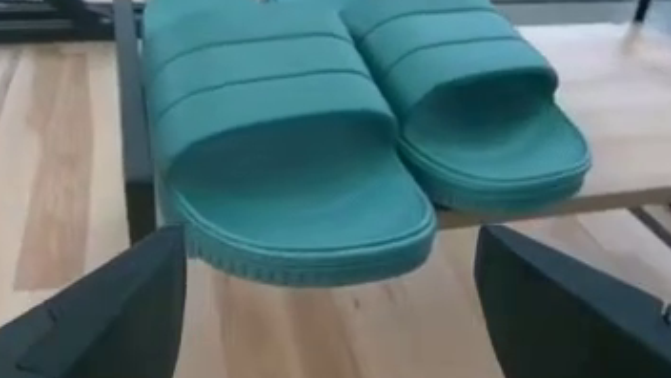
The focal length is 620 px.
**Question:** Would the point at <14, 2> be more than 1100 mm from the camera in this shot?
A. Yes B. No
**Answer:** B

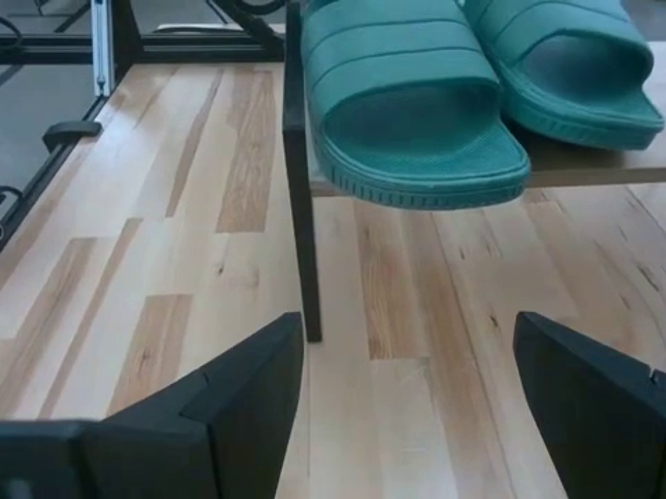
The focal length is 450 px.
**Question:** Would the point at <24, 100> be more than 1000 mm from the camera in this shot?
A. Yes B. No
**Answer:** B

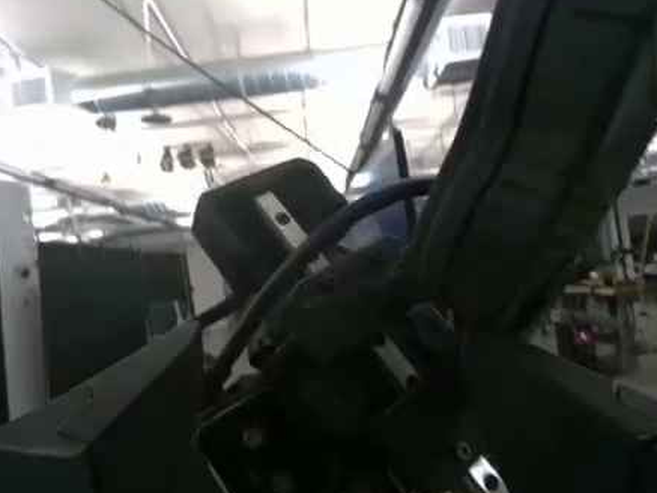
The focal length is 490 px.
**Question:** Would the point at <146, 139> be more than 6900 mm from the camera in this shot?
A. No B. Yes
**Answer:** A

